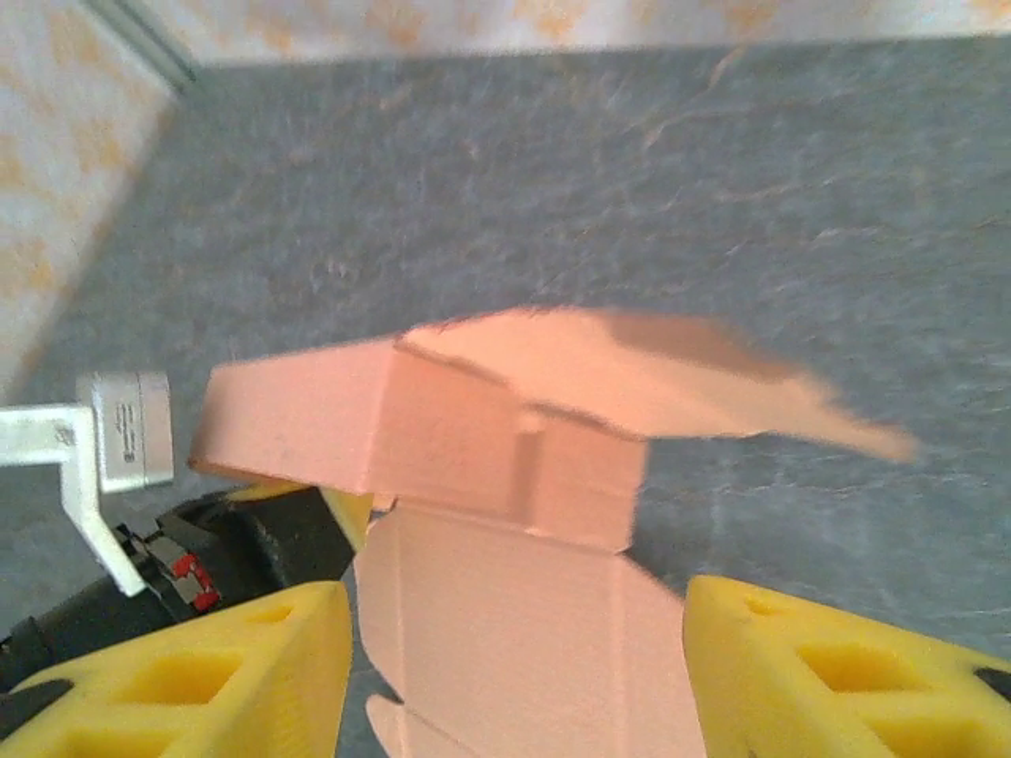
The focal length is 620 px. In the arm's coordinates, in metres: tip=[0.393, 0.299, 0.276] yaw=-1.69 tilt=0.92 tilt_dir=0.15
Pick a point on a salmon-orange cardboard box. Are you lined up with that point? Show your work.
Salmon-orange cardboard box: pixel (522, 638)
Spot straight below the gripper: (679, 637)
Error right in the image ~ -0.056 m
Error up in the image ~ -0.001 m
Image right, in the arm's axes = (cos(yaw), sin(yaw)) = (cos(-1.69), sin(-1.69)) = (-0.119, -0.993)
Image up, in the arm's axes = (-sin(yaw), cos(yaw)) = (0.993, -0.119)
Move = error right * image right + error up * image up = -0.056 * (-0.119, -0.993) + (-0.001) * (0.993, -0.119) = (0.006, 0.056) m
Goal = tip + move = (0.393, 0.299) + (0.006, 0.056) = (0.399, 0.355) m
Distance to move = sqrt(0.006**2 + 0.056**2) = 0.056 m
Lined up (within 0.02 m)? 0.056 >= 0.02, so no
